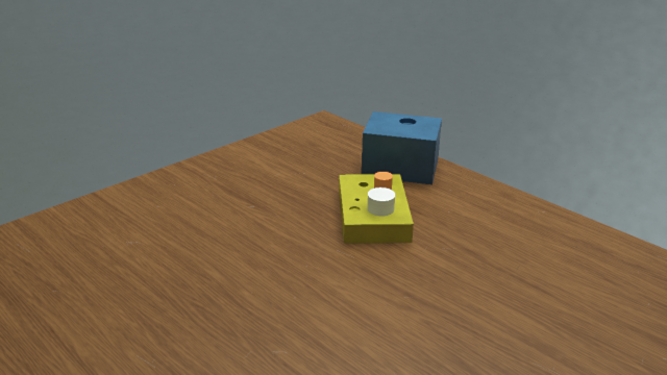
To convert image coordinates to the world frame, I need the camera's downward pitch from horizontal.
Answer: ~28°
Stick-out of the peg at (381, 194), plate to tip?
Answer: ~2.0cm
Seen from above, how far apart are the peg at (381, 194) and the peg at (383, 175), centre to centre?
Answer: ~4.7cm
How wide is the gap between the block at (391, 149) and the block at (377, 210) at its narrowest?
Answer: ~3.0cm
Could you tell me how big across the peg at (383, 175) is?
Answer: ~2.3cm
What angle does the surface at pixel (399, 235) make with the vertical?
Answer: ~0°
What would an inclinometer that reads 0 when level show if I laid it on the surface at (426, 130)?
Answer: ~0°
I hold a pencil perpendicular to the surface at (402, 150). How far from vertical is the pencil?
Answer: ~90°
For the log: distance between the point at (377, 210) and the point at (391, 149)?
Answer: ~14.4cm
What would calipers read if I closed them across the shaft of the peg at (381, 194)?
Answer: ~3.3cm
